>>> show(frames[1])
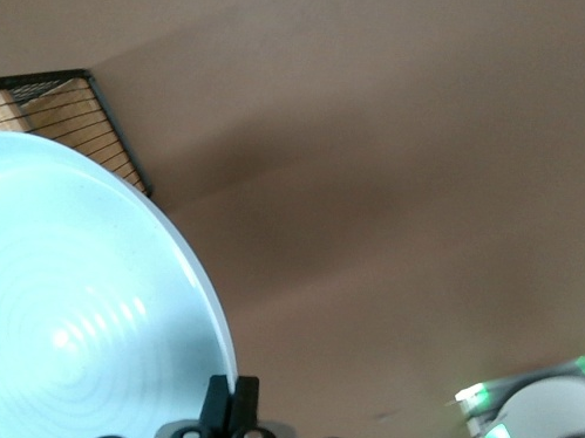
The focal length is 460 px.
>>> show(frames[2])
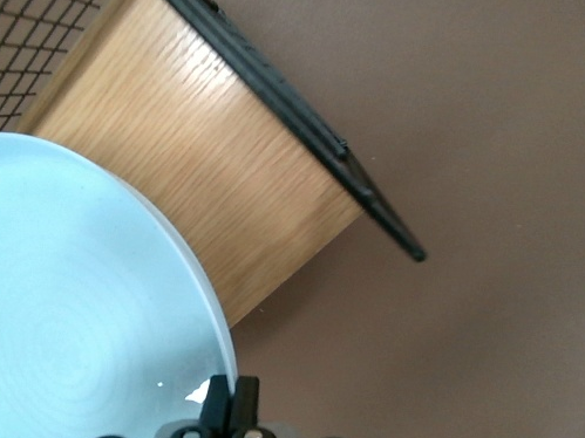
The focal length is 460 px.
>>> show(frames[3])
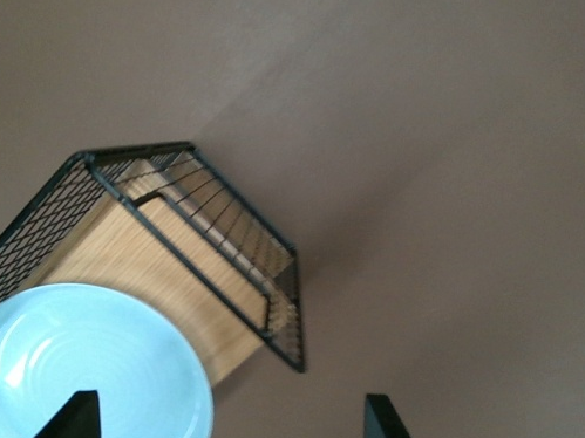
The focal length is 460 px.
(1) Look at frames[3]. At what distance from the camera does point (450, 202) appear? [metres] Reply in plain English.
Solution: Around 0.468 m.
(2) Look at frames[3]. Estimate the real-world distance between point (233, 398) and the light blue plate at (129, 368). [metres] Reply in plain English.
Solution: approx 0.227 m
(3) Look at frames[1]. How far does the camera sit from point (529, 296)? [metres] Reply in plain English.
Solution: I'd estimate 0.575 m.
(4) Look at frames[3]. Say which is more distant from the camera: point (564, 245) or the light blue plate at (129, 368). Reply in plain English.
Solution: Point (564, 245) is farther.
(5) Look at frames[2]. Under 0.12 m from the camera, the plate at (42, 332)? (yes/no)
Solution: no
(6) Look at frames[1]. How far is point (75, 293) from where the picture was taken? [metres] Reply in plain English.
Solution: Approximately 0.178 m.
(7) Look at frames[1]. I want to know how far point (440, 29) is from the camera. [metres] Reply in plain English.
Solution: It's roughly 0.471 m from the lens.
